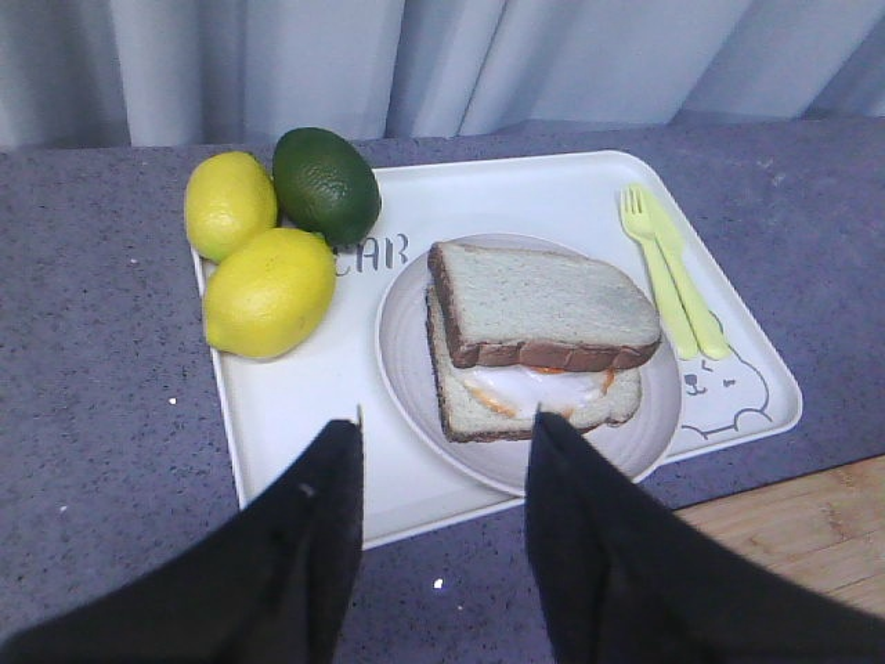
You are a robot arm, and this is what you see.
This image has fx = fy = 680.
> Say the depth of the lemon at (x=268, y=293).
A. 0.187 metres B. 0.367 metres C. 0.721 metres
B
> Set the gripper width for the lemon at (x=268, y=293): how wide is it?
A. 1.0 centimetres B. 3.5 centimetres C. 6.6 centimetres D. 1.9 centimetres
C
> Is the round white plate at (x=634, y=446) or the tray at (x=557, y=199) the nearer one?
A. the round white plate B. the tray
A
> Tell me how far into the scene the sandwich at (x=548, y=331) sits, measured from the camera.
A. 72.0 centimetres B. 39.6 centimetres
B
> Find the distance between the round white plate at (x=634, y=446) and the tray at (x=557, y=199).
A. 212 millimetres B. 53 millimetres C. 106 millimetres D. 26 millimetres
A
